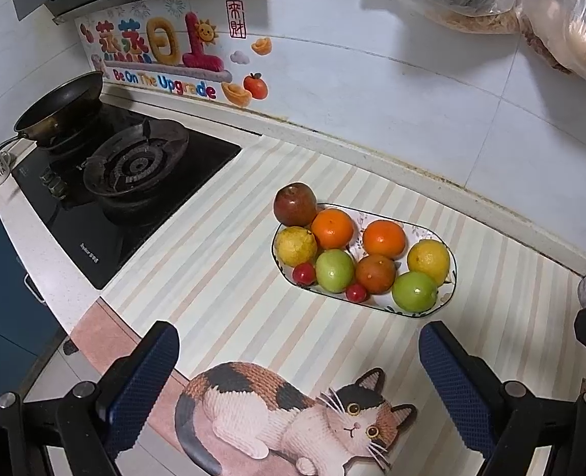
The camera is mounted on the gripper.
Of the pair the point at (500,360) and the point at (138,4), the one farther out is the point at (138,4).
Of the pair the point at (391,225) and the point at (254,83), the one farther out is the point at (254,83).
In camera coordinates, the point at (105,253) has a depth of 492 millimeters.
